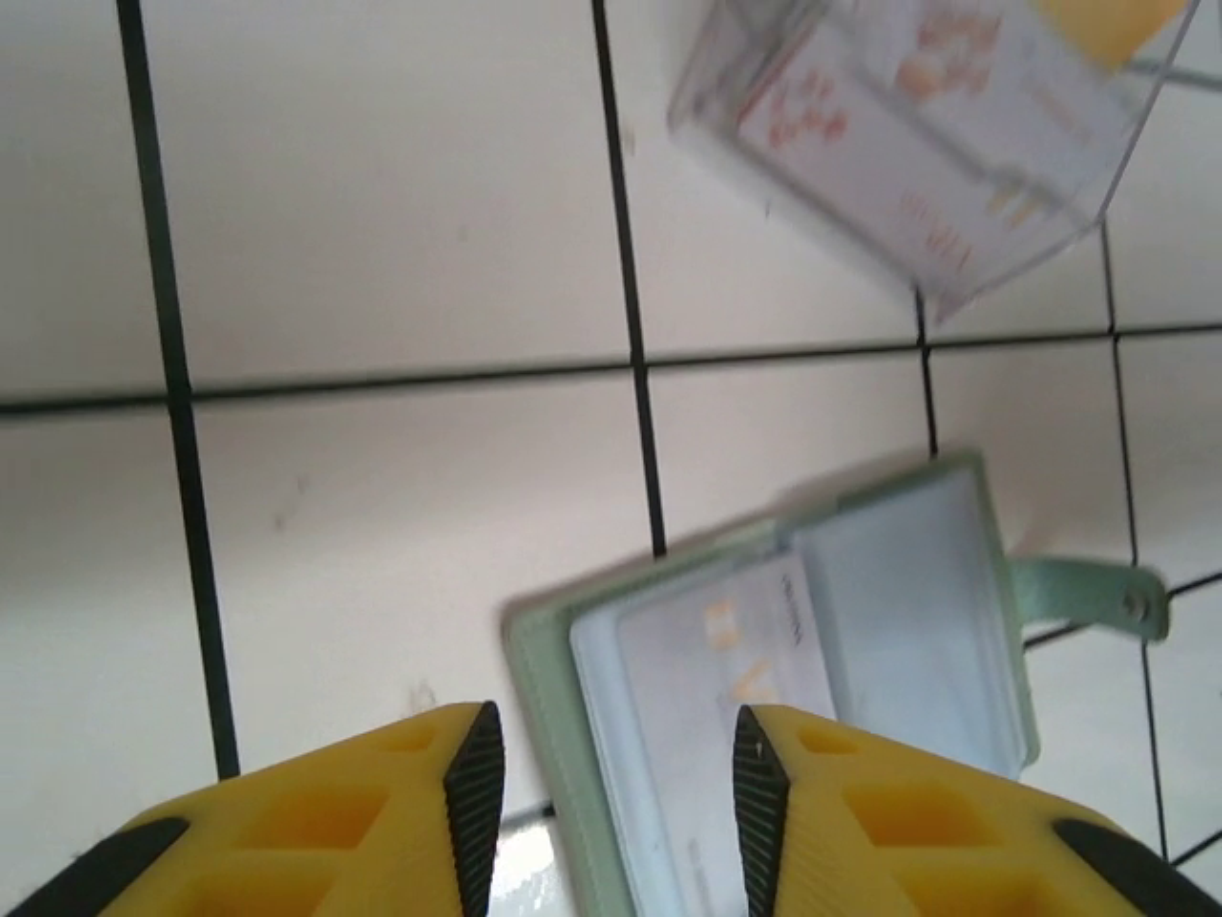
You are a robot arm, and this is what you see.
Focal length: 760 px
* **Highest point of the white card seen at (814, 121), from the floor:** 3.7cm
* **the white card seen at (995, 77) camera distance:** 17.9cm
